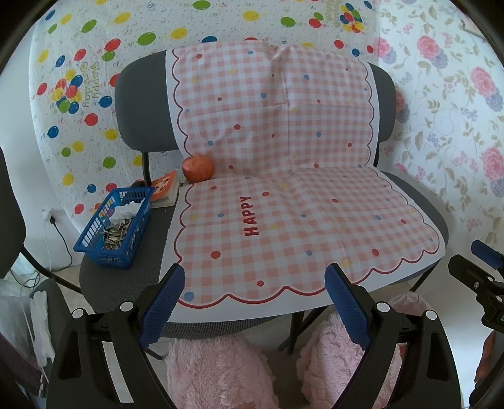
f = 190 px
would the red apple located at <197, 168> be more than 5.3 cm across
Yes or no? Yes.
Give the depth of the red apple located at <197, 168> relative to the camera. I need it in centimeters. From the viewpoint of this photo, the red apple located at <197, 168> is 44.8 cm away.
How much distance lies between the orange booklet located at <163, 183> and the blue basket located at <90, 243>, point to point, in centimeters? The straight-line distance between the orange booklet located at <163, 183> and the blue basket located at <90, 243> is 22.4 cm.
